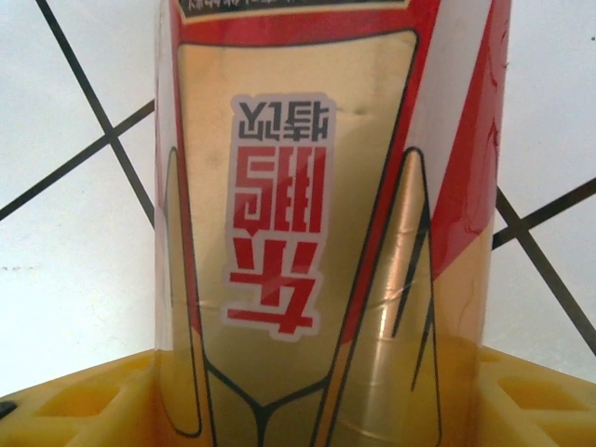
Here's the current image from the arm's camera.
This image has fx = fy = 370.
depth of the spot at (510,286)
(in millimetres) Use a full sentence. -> The estimated depth of the spot at (510,286) from the camera is 107 millimetres.
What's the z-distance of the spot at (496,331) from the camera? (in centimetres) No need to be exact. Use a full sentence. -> From the lens, the spot at (496,331) is about 11 centimetres away.
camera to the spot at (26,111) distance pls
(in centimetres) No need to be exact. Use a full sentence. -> The z-distance from the camera to the spot at (26,111) is 14 centimetres.
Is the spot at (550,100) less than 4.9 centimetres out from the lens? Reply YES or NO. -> NO.
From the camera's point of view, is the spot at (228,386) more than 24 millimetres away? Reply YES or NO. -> YES.
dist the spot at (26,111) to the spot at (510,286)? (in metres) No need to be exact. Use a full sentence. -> The vector from the spot at (26,111) to the spot at (510,286) has a length of 0.18 metres.
